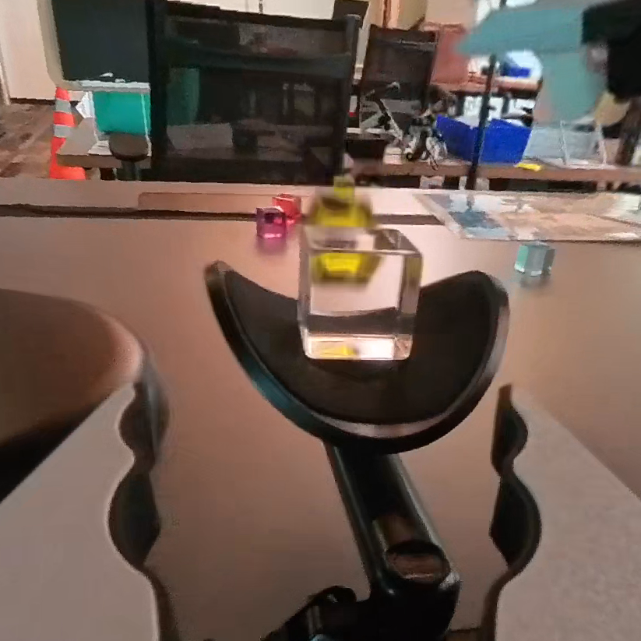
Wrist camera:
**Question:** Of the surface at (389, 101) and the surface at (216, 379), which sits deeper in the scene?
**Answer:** The surface at (389, 101).

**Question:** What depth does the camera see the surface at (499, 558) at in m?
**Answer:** 0.247 m.

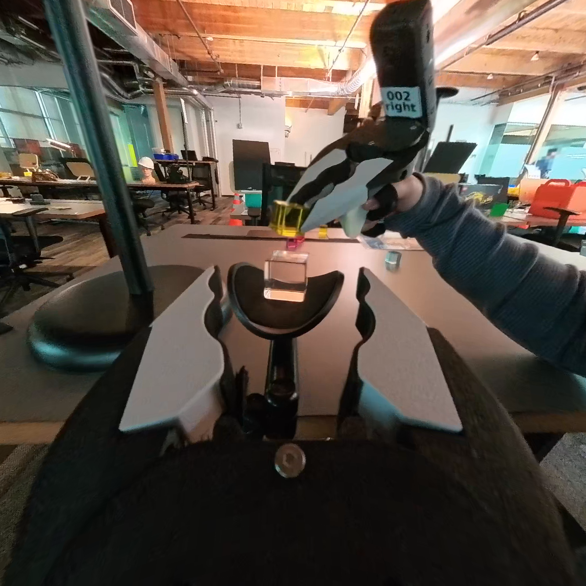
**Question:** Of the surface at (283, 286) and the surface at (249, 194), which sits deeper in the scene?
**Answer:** The surface at (249, 194).

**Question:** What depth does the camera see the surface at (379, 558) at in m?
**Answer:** 0.039 m.

